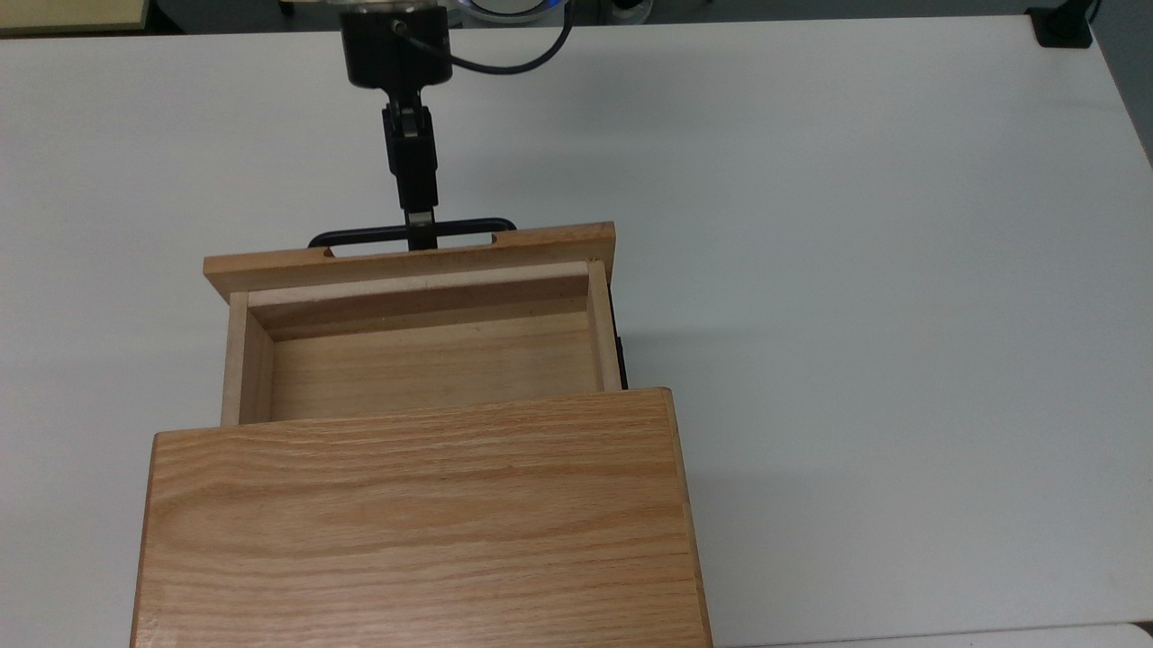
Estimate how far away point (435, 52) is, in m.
0.557
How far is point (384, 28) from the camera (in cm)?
53.6
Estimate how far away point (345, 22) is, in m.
0.546
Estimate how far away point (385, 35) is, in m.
0.538
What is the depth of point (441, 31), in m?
0.559
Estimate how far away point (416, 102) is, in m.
0.559
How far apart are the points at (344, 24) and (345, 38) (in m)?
0.009
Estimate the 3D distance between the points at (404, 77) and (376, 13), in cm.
7.2
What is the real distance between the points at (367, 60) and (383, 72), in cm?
1.3
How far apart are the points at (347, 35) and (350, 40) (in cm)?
0.7
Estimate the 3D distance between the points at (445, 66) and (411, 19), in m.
0.042
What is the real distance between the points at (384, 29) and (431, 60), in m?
0.038
